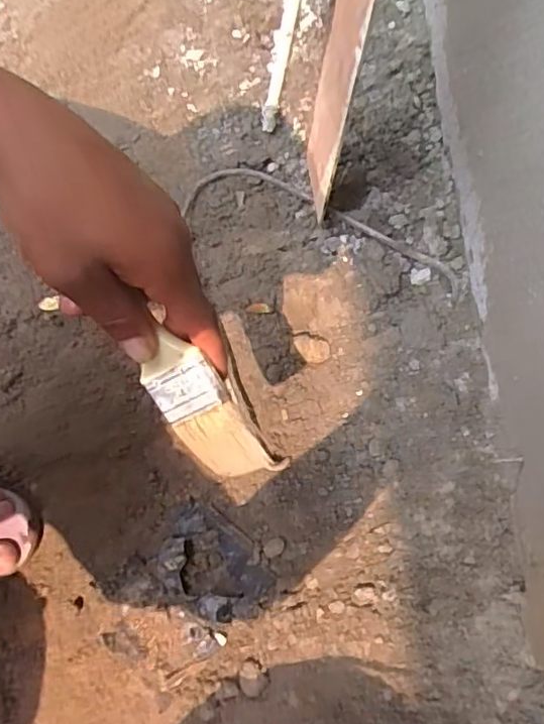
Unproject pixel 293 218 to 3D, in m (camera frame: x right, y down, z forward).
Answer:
(0.027, -0.155, 0.628)

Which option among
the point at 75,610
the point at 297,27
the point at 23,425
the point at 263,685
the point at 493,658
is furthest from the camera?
the point at 297,27

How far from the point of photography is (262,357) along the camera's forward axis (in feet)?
1.935

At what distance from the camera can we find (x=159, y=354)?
1.114 ft

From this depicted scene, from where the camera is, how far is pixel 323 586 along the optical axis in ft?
1.637

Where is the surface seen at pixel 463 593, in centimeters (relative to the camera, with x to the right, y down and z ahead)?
(16.5, 19.9, 45.4)

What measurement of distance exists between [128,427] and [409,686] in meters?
0.366

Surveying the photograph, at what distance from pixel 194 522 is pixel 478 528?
0.872ft

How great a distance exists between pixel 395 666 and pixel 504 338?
29.8 cm

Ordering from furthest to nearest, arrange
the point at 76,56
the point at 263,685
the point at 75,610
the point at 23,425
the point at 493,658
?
the point at 76,56, the point at 23,425, the point at 75,610, the point at 263,685, the point at 493,658

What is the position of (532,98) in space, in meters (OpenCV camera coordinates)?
(0.176, -0.176, 0.372)

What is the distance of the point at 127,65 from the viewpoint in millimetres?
736

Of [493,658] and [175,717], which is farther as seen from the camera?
[175,717]

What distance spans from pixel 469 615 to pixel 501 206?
1.119 feet

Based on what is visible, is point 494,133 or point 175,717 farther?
point 175,717

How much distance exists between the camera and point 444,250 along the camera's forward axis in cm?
55.5

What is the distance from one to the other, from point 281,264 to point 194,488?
0.817ft

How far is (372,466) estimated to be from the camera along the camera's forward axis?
512 mm

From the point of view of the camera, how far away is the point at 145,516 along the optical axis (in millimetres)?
563

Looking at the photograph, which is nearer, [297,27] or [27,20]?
[297,27]

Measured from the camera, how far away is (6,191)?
0.280 m

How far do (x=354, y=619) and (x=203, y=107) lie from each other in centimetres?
59.3

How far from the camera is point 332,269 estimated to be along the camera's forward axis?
588 millimetres
